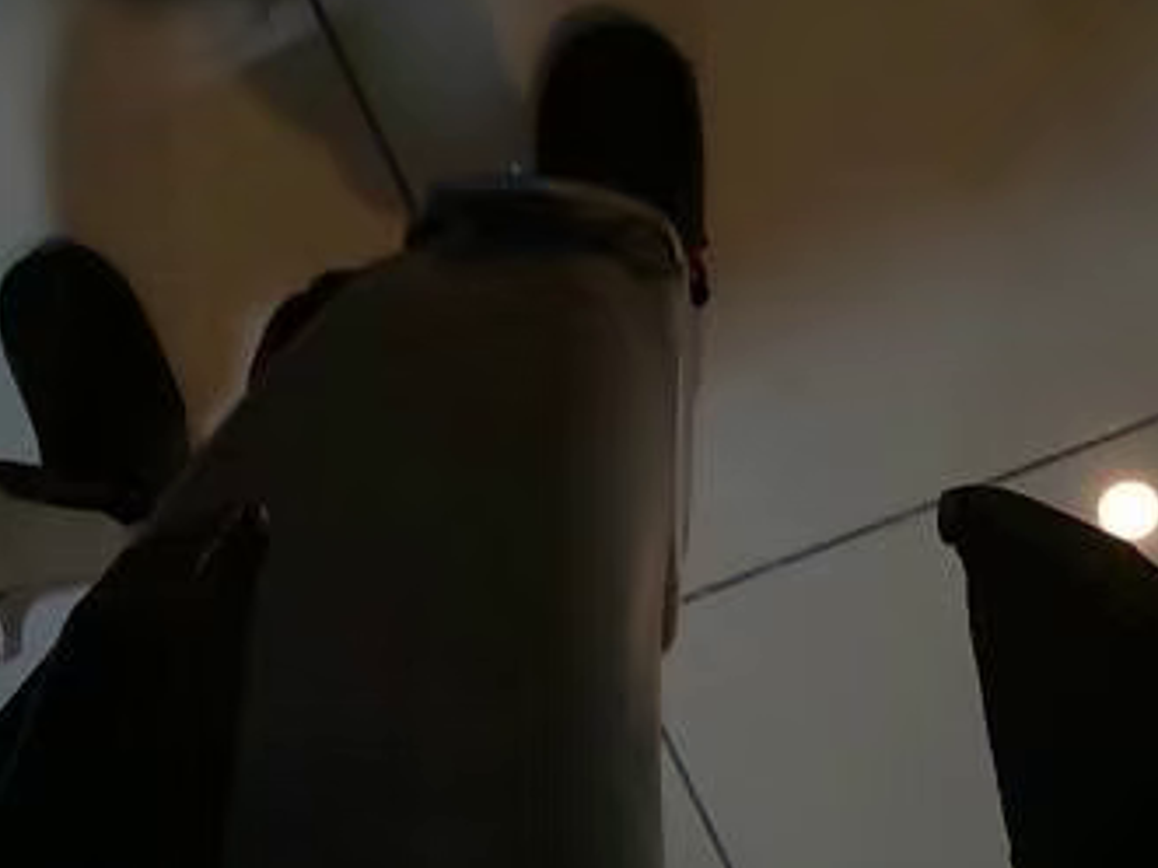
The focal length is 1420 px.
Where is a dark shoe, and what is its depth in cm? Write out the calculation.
Pixel: (92, 376)
Edge pixels: (15, 383), (176, 383)
Apparent size = 176 - 15 = 161 px
Real size ~ 6.8 cm
Depth = focal length * real size / apparent size = 1420 * 6.8 / 161 = 60.0 cm
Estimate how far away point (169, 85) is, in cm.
59.1
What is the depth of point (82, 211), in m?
0.607
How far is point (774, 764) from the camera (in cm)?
64.5
